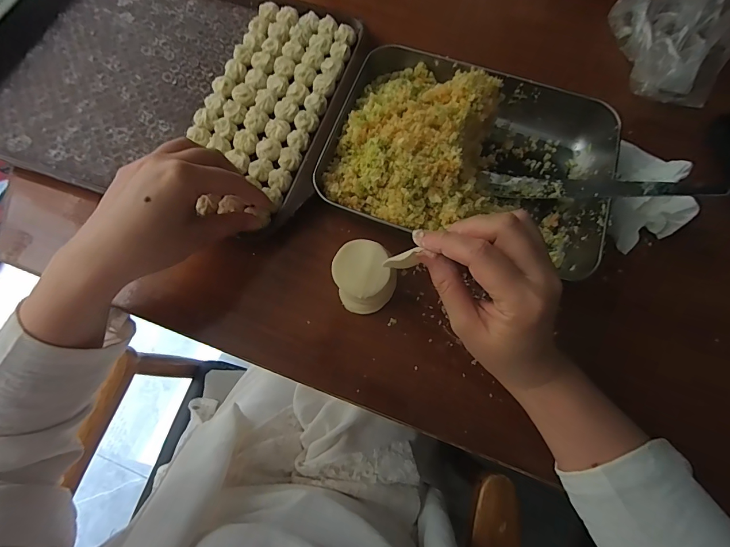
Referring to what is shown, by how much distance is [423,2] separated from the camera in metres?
0.466

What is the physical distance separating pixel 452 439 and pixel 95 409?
1.398 ft

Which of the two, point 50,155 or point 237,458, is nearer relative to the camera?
point 50,155

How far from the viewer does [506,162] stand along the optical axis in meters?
0.384

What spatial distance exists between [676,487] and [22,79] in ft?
2.336

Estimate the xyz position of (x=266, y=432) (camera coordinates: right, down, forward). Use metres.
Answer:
(-0.129, 0.209, 0.482)

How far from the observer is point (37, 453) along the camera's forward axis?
287 mm

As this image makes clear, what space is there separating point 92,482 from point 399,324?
116.0cm

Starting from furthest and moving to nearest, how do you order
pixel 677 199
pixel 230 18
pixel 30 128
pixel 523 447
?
pixel 230 18 > pixel 30 128 > pixel 677 199 > pixel 523 447

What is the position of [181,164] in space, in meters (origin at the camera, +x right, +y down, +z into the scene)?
(-0.128, -0.076, 0.255)

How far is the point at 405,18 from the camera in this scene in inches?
17.77

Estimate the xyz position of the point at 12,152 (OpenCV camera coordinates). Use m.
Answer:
(-0.360, -0.124, 0.374)

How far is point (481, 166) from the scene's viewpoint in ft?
1.229

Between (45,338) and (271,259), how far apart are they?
0.174m

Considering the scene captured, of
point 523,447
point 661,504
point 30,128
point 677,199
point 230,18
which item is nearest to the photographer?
point 661,504

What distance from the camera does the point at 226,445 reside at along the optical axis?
425 mm

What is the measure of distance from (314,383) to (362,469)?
205 millimetres

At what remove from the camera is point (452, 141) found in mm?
315

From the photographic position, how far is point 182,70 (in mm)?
412

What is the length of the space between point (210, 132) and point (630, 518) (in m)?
0.468

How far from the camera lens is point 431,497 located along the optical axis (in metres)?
0.459

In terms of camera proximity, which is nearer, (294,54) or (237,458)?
(294,54)

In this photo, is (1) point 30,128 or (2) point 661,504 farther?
(1) point 30,128
